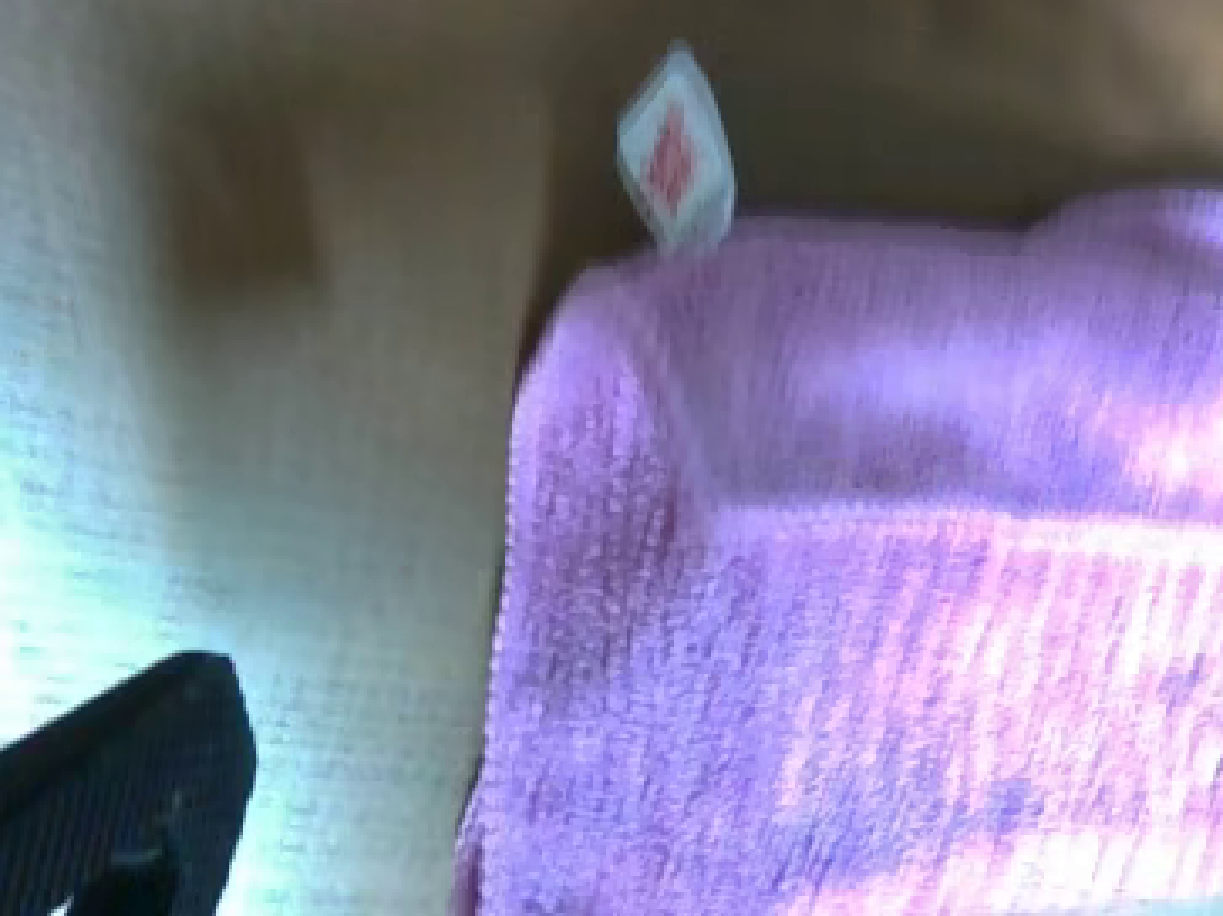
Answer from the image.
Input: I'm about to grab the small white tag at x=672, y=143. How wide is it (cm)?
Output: 1.5 centimeters
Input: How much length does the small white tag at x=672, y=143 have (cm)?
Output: 2.4 centimeters
